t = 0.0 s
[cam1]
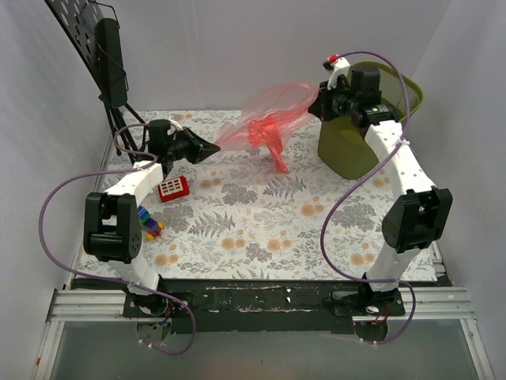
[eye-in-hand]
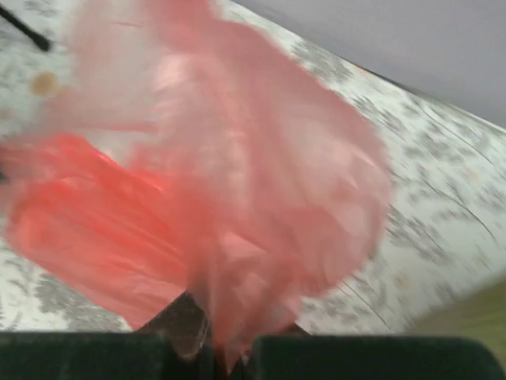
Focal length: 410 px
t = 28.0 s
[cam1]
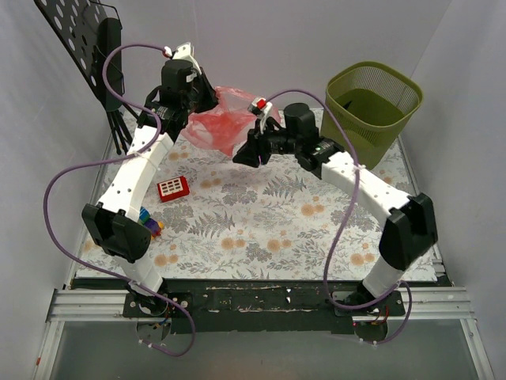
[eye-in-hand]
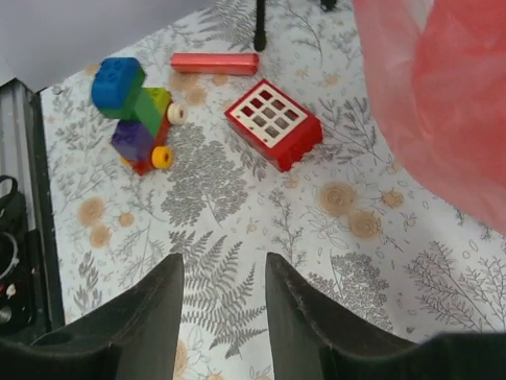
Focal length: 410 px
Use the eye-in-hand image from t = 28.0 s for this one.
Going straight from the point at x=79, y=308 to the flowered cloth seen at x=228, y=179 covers 9.0in.
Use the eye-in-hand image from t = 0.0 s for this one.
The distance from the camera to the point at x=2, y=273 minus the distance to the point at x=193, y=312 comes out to 14.8in.
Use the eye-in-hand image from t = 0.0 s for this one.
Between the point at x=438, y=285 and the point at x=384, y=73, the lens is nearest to the point at x=438, y=285.
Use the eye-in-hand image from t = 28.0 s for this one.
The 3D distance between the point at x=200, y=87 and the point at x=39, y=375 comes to 21.2in.
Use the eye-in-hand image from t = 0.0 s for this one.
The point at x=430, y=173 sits 17.5in from the camera.
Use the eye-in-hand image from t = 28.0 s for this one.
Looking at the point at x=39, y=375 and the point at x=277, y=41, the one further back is the point at x=277, y=41.
